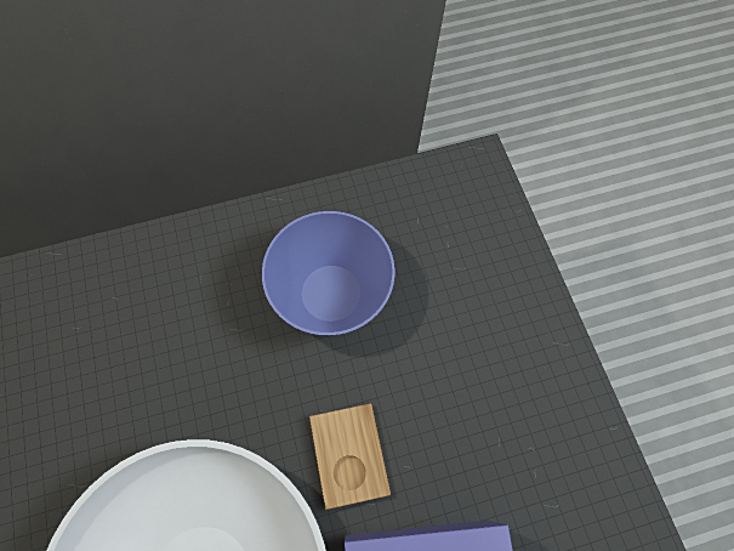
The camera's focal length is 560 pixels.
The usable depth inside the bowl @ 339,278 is 5.7 cm.
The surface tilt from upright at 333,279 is 90°.
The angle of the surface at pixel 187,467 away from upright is 50°.
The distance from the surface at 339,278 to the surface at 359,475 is 17.2 cm.
